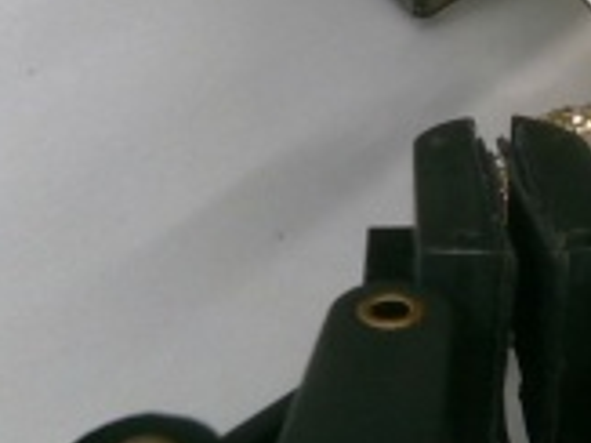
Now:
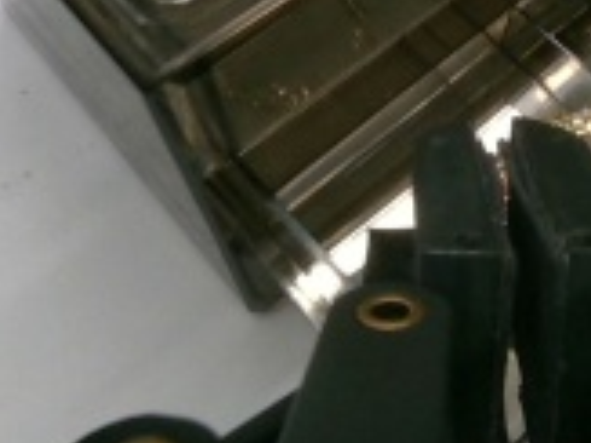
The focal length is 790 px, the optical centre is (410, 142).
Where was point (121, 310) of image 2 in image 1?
[229, 7]
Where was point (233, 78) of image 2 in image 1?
moved
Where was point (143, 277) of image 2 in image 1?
out of view
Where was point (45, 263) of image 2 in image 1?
out of view
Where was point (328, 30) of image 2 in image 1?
out of view
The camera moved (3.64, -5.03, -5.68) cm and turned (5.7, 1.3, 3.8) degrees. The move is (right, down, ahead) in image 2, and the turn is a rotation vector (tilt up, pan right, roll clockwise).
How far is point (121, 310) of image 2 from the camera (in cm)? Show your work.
Same point in image 1: (229, 7)
Lens distortion: small
Without the rotation = (229, 7) rotated by (-5.7, -1.3, -3.8) degrees = (206, 99)
Shift in y = 99 − 310 = -211 px
Pixels from centre = 99 − 142 = -43 px
Depth = (focal length × move down − pixels from centre × move ahead) / shift = (790 × (-5.03) − (-43) × (-5.68)) / (-211) = (-3973.7 − 244.24) / (-211) = -4217.94 / (-211) = 20.0 cm
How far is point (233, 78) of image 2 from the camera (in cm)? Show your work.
Same point in image 1: it moved, so can't triangulate
Estimated depth ≈ 12.1 cm
